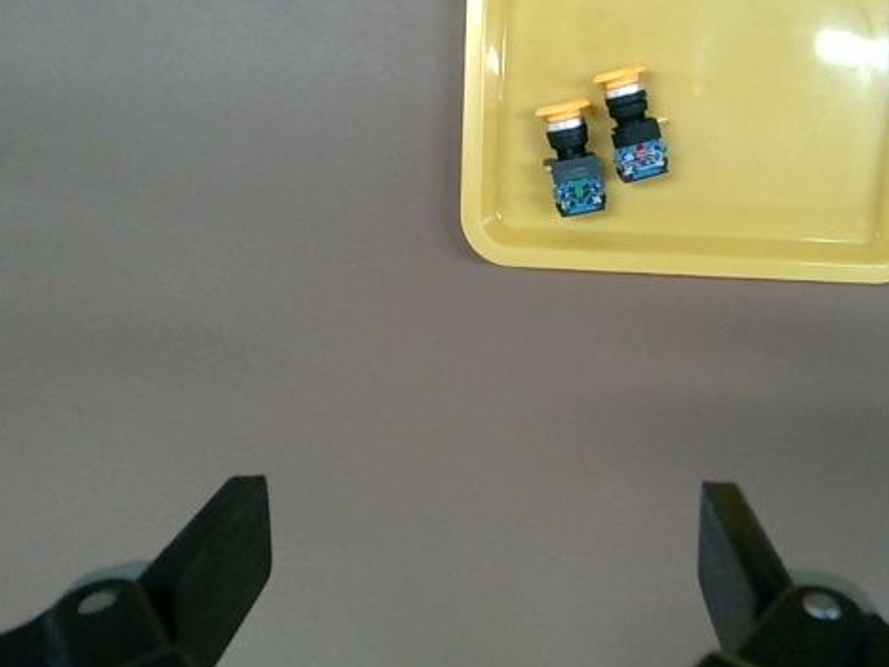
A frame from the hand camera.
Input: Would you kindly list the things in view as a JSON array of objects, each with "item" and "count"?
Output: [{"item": "yellow tray", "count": 1}, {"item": "push-button switch with an orange-yellow cap", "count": 2}, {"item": "black gripper finger", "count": 2}, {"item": "grey surface", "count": 1}]
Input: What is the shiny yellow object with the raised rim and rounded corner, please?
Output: A yellow tray
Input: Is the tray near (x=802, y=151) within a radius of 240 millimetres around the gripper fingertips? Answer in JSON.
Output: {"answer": false}
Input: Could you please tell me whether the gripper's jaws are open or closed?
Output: The gripper's jaws are wide open.
